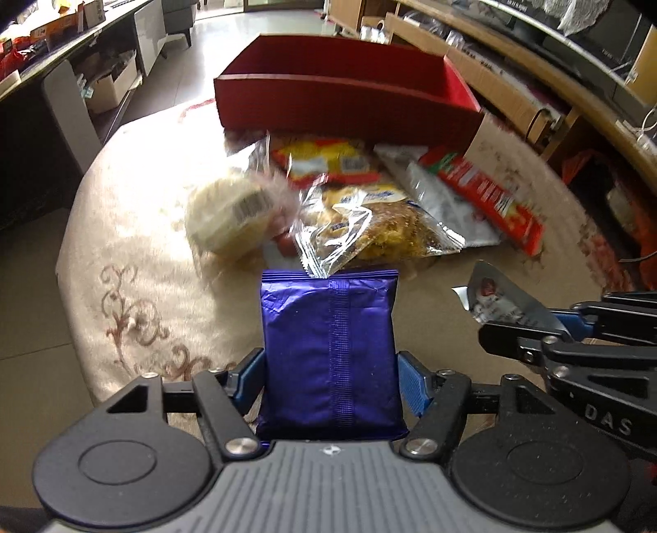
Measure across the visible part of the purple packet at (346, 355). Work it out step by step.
Actual size ≈ 6.2 cm
Opposite edges: (264, 355), (396, 355)
Apparent size = 396 − 264 = 132 px
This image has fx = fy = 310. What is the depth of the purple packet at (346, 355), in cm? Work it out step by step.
Depth = focal length × actual size / apparent size = 310 × 6.2 / 132 = 14.6 cm
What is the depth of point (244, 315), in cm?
20.3
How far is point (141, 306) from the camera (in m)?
0.195
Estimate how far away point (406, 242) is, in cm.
20.5
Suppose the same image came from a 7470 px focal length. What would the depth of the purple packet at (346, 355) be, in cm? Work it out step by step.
Depth = focal length × actual size / apparent size = 7470 × 6.2 / 132 = 350.9 cm
